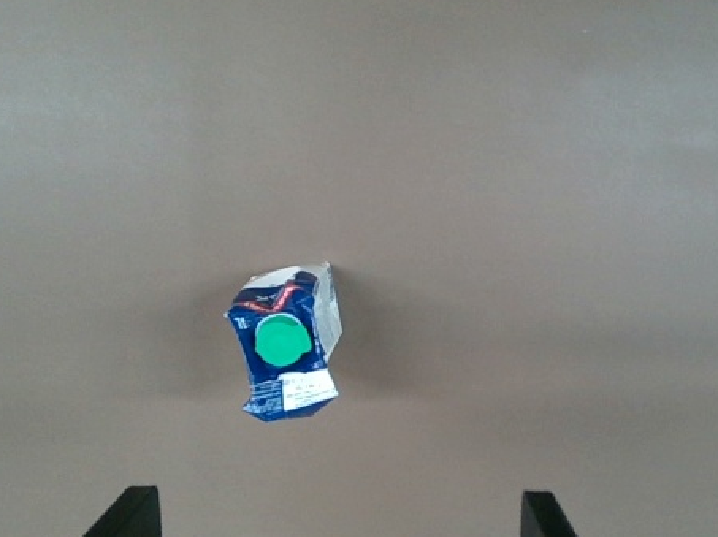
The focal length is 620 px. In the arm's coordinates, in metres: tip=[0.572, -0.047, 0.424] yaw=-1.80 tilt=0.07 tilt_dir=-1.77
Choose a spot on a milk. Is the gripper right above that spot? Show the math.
Milk: at (286, 342)
Spot straight below the gripper: (342, 295)
Offset right in the picture ≈ -0.035 m
Offset up in the picture ≈ -0.002 m
Picture right, in the arm's axes = (cos(yaw), sin(yaw)) = (cos(-1.80), sin(-1.80)) = (-0.227, -0.974)
Picture up, in the arm's axes = (-sin(yaw), cos(yaw)) = (0.974, -0.227)
Move = offset right · picture right + offset up · picture up = -0.035 · (-0.227, -0.974) + (-0.002) · (0.974, -0.227) = (0.006, 0.035) m
Target = tip + move = (0.572, -0.047) + (0.006, 0.035) = (0.578, -0.012) m
Distance to move = √(0.006² + 0.035²) = 0.036 m
Lined up (within 0.02 m)? 0.036 ≥ 0.02, so no
